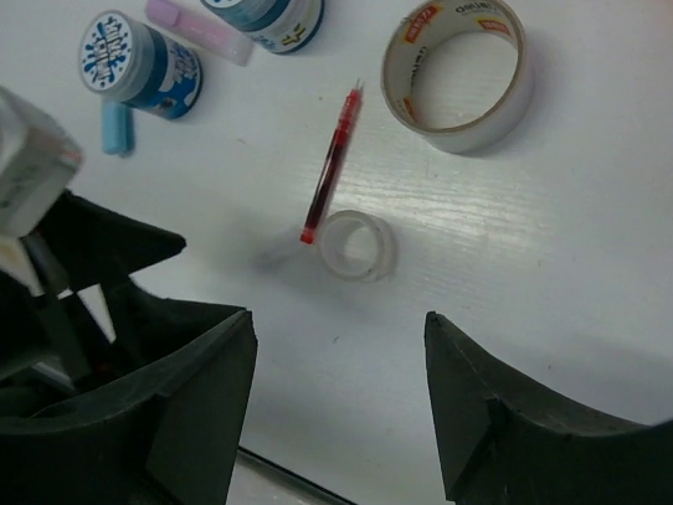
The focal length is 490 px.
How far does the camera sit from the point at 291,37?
361mm

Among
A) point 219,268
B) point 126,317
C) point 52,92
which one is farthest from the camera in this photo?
point 52,92

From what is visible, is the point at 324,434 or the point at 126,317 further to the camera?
the point at 324,434

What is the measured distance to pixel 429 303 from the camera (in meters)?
0.32

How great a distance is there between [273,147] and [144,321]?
200mm

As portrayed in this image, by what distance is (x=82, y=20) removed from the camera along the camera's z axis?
19.65 inches

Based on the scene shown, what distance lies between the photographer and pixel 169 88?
0.40 m

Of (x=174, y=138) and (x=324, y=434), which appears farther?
(x=174, y=138)

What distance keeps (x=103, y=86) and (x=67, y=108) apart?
163mm

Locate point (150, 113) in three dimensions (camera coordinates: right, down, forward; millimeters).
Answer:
(-158, -118, 422)

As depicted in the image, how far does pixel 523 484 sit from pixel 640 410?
10.12 inches

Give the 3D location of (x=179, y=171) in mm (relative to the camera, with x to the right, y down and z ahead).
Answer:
(-136, -70, 430)

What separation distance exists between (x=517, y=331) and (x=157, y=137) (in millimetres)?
346

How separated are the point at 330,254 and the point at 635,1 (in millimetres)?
241

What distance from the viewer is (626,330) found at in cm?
26.7

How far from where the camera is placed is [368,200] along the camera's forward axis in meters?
0.34

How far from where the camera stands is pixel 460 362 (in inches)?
3.93

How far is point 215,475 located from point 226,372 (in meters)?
0.02

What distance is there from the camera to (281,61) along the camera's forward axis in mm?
384

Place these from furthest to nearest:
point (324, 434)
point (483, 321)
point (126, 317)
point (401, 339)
1. point (324, 434)
2. point (401, 339)
3. point (483, 321)
4. point (126, 317)

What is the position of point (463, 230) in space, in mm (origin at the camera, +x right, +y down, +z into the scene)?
(82, -14, 312)

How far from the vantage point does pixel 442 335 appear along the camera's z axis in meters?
0.12

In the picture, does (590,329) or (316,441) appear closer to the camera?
(590,329)
